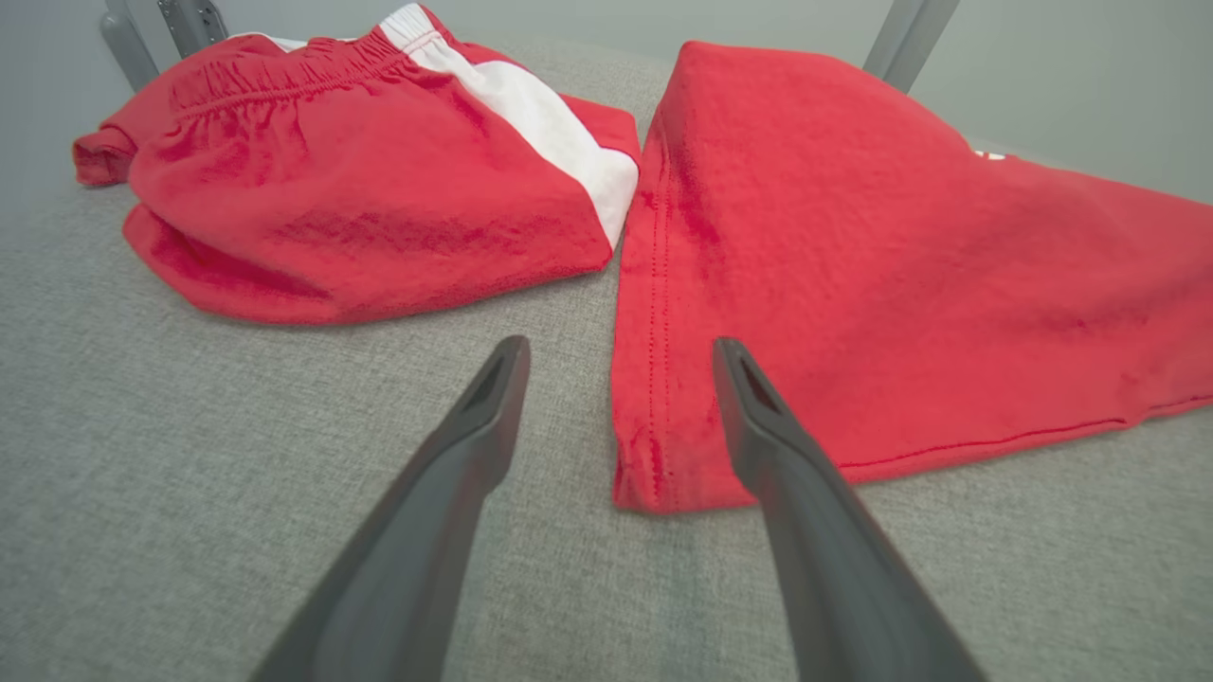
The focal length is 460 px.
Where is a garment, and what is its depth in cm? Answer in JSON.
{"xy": [376, 181], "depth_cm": 14.2}
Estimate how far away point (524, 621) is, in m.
0.109
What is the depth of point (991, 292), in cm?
17.0
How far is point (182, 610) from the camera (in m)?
0.103
